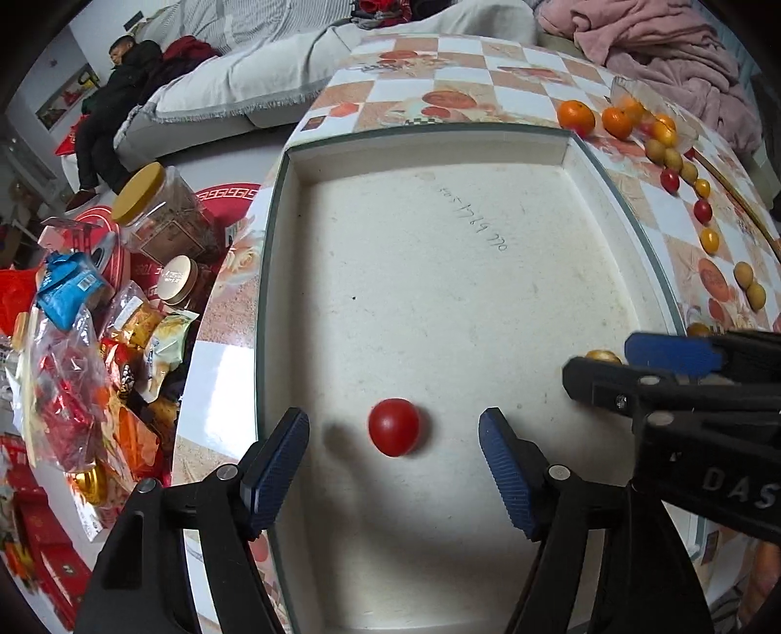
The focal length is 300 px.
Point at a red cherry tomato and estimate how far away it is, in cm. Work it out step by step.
Location: (393, 433)
Endpoints: (394, 398), (394, 457)
Apparent size = 457 − 398 = 59 px
True size ≈ 2.4 cm
Depth = focal length × true size / apparent size = 300 × 2.4 / 59 = 12.2 cm
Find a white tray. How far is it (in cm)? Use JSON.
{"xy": [439, 142], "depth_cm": 17.3}
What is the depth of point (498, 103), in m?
0.223
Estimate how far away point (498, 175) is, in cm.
18.1
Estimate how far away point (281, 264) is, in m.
0.152
